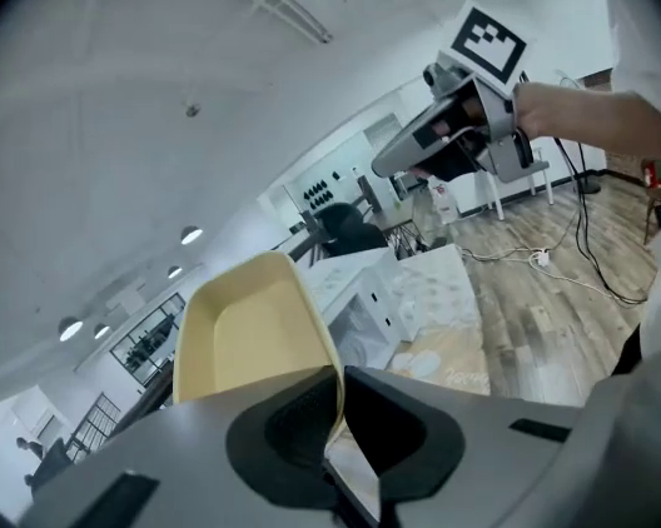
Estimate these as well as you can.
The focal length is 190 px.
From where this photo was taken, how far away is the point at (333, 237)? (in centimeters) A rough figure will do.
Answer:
Approximately 105cm
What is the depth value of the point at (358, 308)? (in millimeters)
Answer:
Approximately 439mm
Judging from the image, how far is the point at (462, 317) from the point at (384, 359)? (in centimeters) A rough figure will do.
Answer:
Approximately 24cm
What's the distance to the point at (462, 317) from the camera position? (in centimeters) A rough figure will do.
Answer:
Approximately 44cm
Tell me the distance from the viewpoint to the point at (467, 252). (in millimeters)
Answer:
Approximately 1945mm
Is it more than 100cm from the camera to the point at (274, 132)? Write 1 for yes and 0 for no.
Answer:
1
